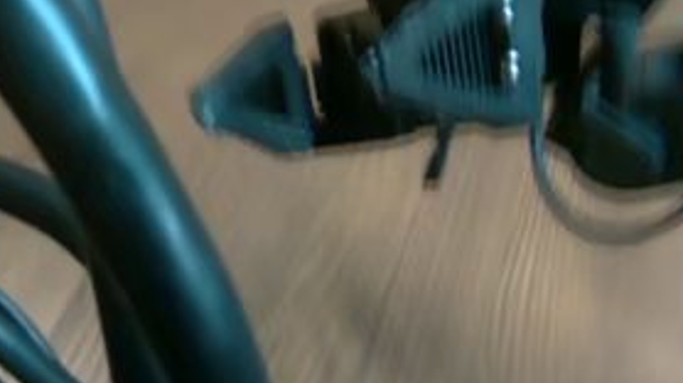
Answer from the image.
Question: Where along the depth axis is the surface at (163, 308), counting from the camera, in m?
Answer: The z-distance from the camera to the surface at (163, 308) is 0.061 metres.

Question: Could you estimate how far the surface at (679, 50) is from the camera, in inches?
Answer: The surface at (679, 50) sits 16.2 inches from the camera.

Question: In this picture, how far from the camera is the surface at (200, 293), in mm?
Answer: The depth of the surface at (200, 293) is 62 millimetres.

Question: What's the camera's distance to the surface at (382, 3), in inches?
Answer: From the viewpoint of this photo, the surface at (382, 3) is 14.4 inches away.

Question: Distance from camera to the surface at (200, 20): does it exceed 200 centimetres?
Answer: nope

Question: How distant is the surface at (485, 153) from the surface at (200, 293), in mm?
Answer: The 3D distance between the surface at (200, 293) and the surface at (485, 153) comes to 815 millimetres.

